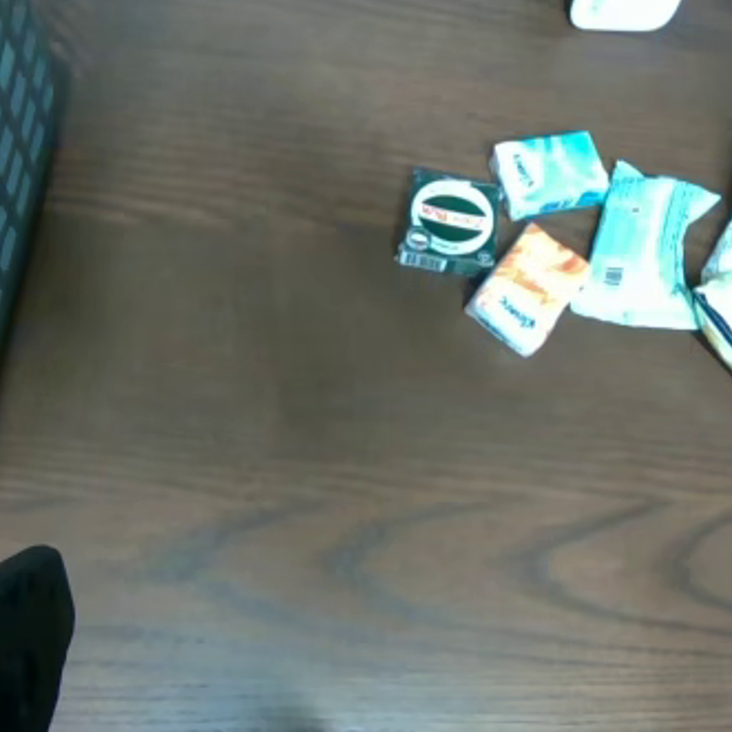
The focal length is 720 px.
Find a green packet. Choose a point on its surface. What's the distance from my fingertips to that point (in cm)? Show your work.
Where the fingertips would meet: at (405, 589), depth ≈ 9.5 cm
Green packet: at (454, 211), depth ≈ 48.2 cm
Forward = object depth - fingertip depth = 48.2 - 9.5 = 38.7 cm
Right of the fingertips ≈ 2.9 cm
Down from the fingertips ≈ -11.7 cm
Straight-line distance = √(forward² + right² + down²) = √(38.7² + 2.9² + (-11.7)²) = 40.5 cm
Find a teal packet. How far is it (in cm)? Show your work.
Pixel: (551, 175)
Edge pixels: (501, 183), (603, 163)
Size in pixels = √((603 - 501)² + (183 - 163)²) = 104 px
Physical size ≈ 7.5 cm
Distance from the camera = focal length × physical size / size in pixels = 720 × 7.5 / 104 = 51.9 cm
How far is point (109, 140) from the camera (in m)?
0.49
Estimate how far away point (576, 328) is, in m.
0.49
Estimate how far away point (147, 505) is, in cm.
41.5
